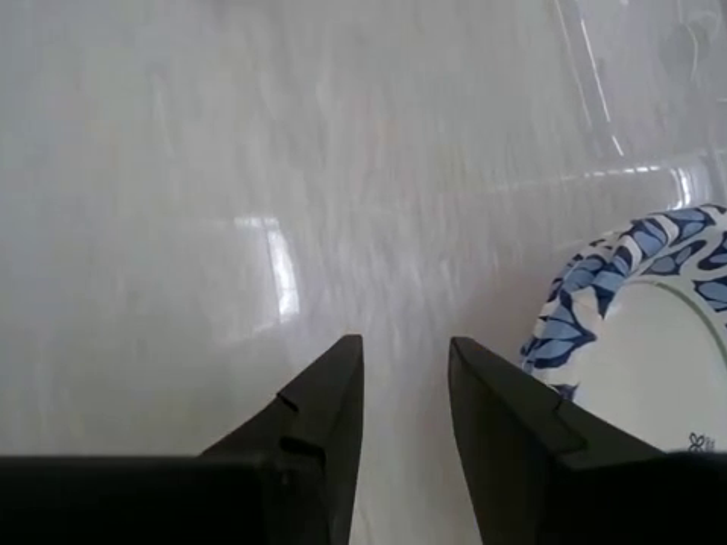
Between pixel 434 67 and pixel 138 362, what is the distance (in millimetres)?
186

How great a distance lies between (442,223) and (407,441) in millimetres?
96

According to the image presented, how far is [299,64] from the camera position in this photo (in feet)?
0.68

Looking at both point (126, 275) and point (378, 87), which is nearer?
point (126, 275)

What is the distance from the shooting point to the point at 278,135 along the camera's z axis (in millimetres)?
197

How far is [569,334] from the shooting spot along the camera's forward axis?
6.58 inches

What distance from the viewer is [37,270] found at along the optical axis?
0.15 meters

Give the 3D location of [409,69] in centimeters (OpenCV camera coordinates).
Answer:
(2.1, -9.6, 23.0)

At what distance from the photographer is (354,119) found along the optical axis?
0.700ft

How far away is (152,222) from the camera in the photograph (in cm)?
17.1

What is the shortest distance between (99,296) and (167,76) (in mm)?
86

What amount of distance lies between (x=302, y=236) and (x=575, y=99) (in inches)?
7.32

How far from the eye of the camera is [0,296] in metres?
0.15

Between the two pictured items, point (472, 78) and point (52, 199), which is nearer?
point (52, 199)

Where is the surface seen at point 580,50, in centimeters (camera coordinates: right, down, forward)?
(12.6, -12.9, 28.4)

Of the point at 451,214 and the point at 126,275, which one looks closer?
the point at 126,275

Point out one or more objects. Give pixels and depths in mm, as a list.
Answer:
- blue-patterned bowl (688,333): 236 mm

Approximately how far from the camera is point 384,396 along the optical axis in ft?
0.65
